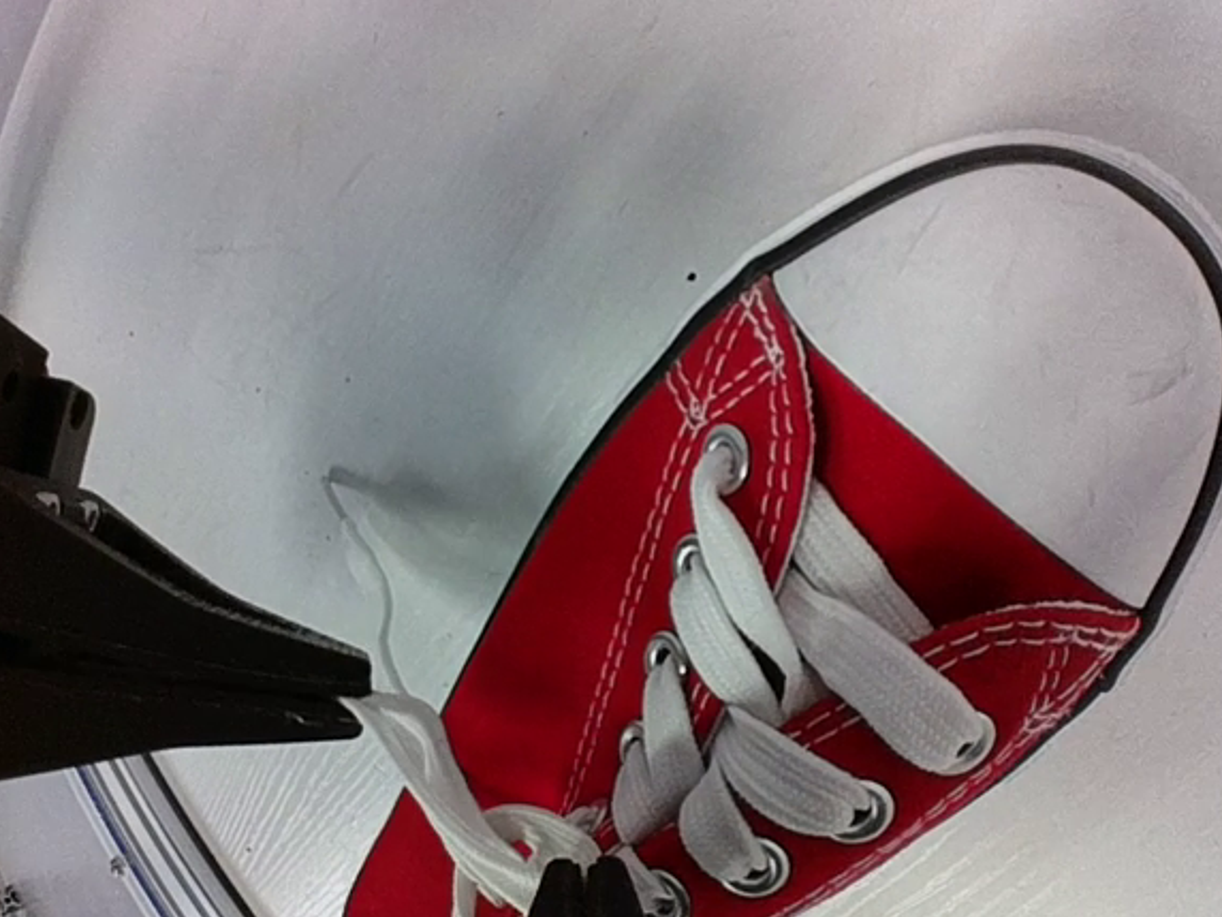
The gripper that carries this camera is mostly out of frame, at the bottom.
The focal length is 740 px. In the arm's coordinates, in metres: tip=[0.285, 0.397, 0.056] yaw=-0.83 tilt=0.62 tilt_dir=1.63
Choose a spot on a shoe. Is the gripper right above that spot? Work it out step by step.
Shoe: at (891, 516)
Spot straight below the gripper: (636, 849)
Gap right in the picture ≈ 0.032 m
Gap up in the picture ≈ 0.050 m
Picture right, in the arm's axes = (cos(yaw), sin(yaw)) = (cos(-0.83), sin(-0.83)) = (0.675, -0.738)
Picture up, in the arm's axes = (-sin(yaw), cos(yaw)) = (0.738, 0.675)
Move = gap right × picture right + gap up × picture up = 0.032 × (0.675, -0.738) + 0.050 × (0.738, 0.675) = (0.059, 0.010) m
Target = tip + move = (0.285, 0.397) + (0.059, 0.010) = (0.344, 0.407) m
Distance to move = √(0.059² + 0.010²) = 0.060 m
Lined up (within 0.02 m)? 0.060 ≥ 0.02, so no
